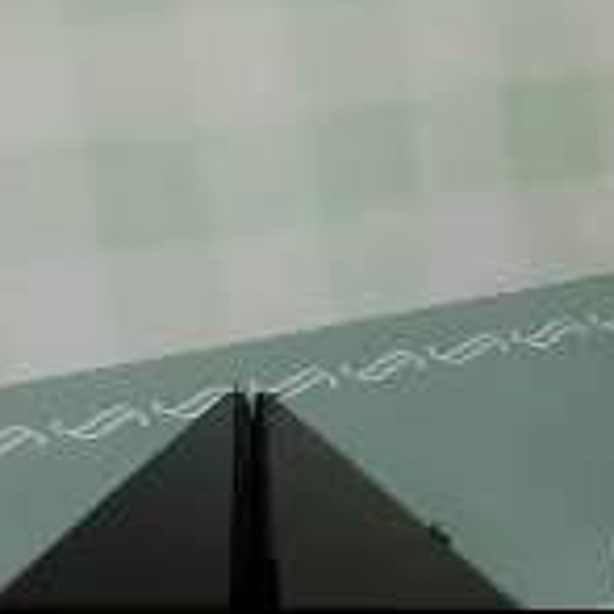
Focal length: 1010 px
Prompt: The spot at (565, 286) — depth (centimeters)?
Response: 39.0 cm

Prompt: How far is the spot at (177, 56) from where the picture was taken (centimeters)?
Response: 33.5 cm

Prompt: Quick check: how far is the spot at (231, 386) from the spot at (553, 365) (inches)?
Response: 5.0 in

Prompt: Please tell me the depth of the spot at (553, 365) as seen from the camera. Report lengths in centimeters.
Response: 39.1 cm

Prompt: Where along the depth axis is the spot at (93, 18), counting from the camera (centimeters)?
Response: 32.5 cm

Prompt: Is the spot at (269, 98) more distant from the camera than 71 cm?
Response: no

